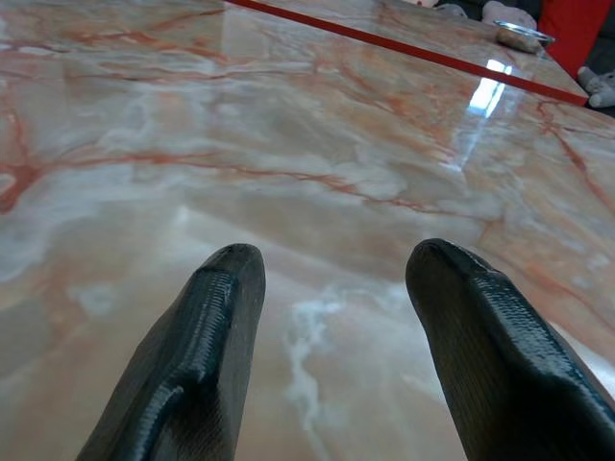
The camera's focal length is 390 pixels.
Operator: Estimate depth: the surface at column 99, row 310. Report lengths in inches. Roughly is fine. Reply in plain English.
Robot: In camera coordinates, the surface at column 99, row 310 has a depth of 7 inches.
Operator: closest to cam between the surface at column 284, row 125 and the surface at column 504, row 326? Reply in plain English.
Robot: Of the surface at column 284, row 125 and the surface at column 504, row 326, nearest the camera position is the surface at column 504, row 326.
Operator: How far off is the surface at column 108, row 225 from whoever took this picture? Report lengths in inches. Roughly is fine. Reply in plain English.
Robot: The surface at column 108, row 225 lies at roughly 8 inches from the camera.
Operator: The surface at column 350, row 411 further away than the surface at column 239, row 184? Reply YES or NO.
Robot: NO.
